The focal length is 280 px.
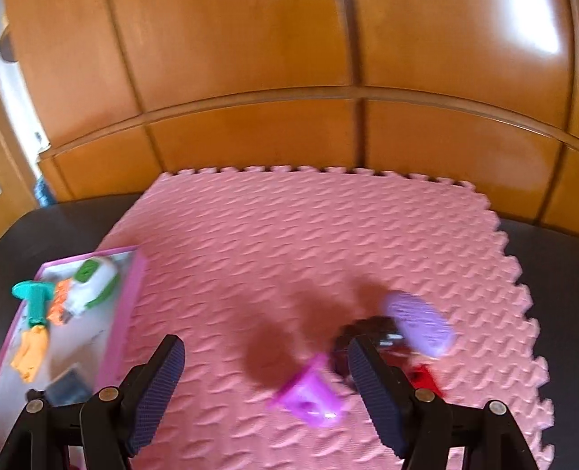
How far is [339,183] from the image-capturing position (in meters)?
0.411

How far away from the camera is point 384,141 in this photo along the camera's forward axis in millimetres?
402

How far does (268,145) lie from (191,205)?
0.162 m

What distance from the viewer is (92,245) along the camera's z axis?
415 mm

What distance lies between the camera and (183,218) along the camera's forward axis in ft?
1.254

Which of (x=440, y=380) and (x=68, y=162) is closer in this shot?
(x=440, y=380)

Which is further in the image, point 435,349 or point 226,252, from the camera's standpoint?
point 226,252

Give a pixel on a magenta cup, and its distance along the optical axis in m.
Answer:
[310, 394], 0.158 m

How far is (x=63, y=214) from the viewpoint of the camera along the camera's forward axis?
56.3cm

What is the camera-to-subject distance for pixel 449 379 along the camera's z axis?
18.2cm

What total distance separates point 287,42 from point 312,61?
46 millimetres

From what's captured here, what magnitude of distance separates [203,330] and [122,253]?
15.4 cm

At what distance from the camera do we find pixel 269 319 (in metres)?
0.247

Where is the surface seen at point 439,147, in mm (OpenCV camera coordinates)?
(238, -143, 380)

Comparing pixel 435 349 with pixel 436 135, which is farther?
pixel 436 135

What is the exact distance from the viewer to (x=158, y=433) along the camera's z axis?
0.163 metres

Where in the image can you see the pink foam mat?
(295,241)

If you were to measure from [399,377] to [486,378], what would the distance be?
0.183 metres

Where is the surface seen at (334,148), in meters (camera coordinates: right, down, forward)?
(0.073, -0.140, 0.431)

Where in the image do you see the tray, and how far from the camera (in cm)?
(123, 309), 23.8 cm
